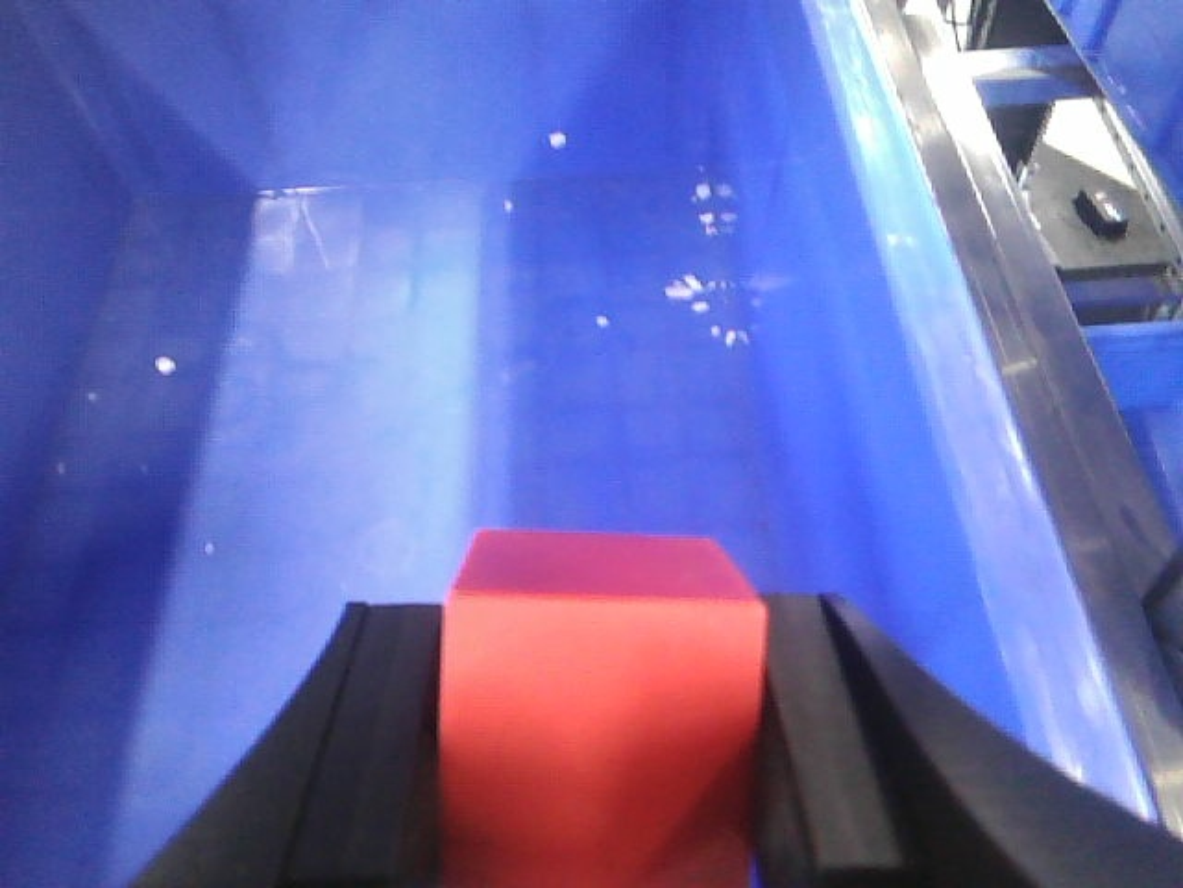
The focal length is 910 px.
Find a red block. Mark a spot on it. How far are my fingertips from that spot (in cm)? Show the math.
Where the fingertips would meet: at (597, 641), depth ≈ 12.0 cm
Red block: at (601, 674), depth ≈ 9.1 cm
Forward = object depth − fingertip depth = 9.1 − 12.0 = -2.9 cm
Right of the fingertips ≈ 0.0 cm
Down from the fingertips ≈ -0.4 cm
Distance = √(forward² + right² + down²) = √((-2.9)² + 0.0² + (-0.4)²) = 2.9 cm
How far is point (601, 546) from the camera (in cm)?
11.3
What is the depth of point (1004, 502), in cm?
18.6
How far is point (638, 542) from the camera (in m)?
0.12
